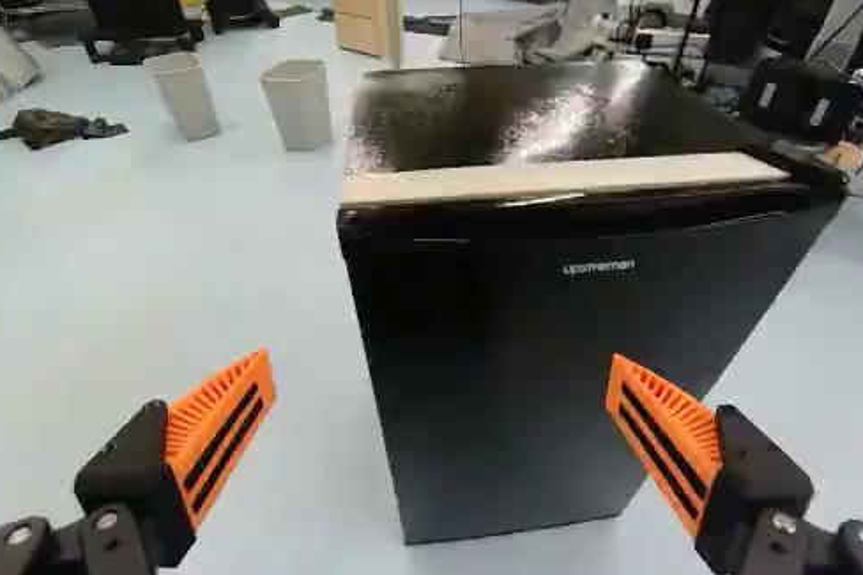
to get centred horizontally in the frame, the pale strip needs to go left.
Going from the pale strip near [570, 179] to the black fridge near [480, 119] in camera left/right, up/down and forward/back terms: 8 cm left, 10 cm up and 11 cm forward.
